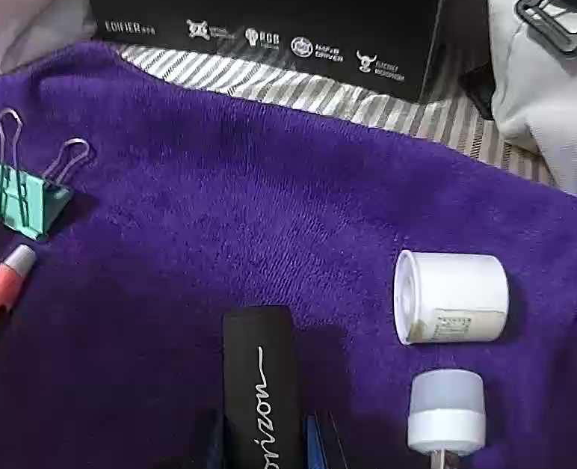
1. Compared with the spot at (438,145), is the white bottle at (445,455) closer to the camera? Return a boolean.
true
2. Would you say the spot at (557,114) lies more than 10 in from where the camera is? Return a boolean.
false
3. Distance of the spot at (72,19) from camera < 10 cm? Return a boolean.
false
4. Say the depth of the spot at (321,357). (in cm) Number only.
14.6
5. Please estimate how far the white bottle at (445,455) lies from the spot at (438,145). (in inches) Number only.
4.1
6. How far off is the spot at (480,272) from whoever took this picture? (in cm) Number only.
13.2
